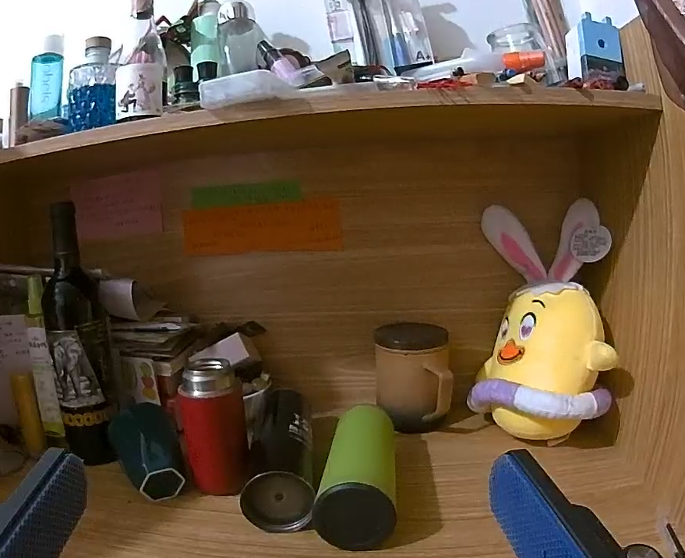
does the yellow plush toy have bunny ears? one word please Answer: yes
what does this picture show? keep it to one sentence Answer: a wooden shelf unit holding a yellow plush toy with bunny ears, a brown lidded mug, several tumblers and flasks, a dark wine bottle and some papers, with more bottles and clutter on the shelf above and blue gripper fingers at the bottom edge.
Which sits closer to the camera, the tan lidded mug located at <412, 376> or the dark teal cup located at <149, 458>, in this frame? Answer: dark teal cup
What's the distance from my viewpoint to the red flask located at <211, 423>? In inches, please. Leave out the unit. Answer: 16.0
Does the gap between the lens and the green tumbler located at <359, 475> exceed 18in? Reply YES or NO. Answer: NO
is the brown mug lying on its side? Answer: no, it's standing upright
